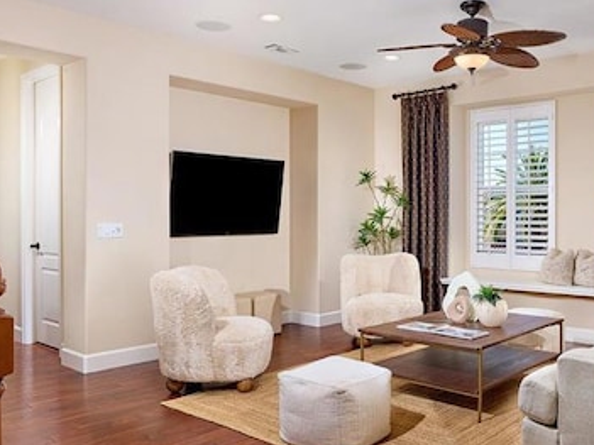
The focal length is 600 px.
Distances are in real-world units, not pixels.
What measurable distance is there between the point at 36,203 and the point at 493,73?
488 centimetres

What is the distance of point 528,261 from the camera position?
637 centimetres

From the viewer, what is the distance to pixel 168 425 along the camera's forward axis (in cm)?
384

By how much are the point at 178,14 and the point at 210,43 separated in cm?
80

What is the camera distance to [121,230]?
17.5 ft

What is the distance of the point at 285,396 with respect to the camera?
136 inches

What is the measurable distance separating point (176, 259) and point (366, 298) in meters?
1.95

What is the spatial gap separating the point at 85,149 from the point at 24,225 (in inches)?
68.7

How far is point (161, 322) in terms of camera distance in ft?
14.7

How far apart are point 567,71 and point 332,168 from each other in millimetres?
2774

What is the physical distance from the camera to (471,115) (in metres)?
6.91

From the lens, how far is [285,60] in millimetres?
6325

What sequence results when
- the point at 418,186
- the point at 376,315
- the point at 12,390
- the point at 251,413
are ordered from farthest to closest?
the point at 418,186, the point at 376,315, the point at 12,390, the point at 251,413

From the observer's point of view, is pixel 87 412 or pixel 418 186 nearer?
pixel 87 412

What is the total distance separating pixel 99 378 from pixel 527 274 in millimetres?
4354

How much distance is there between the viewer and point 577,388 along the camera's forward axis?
2.50 m

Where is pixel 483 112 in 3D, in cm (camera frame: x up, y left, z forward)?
(128, -217, 681)

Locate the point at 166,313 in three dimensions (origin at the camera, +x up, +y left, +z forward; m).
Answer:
(-0.65, 0.91, 4.43)

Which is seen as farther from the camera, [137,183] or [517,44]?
[137,183]

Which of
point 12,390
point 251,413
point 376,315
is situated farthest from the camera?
point 376,315

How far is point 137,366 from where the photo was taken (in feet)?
17.6

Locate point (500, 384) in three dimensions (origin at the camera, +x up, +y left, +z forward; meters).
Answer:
(-1.13, -1.41, 4.03)

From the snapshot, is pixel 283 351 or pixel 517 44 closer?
pixel 517 44
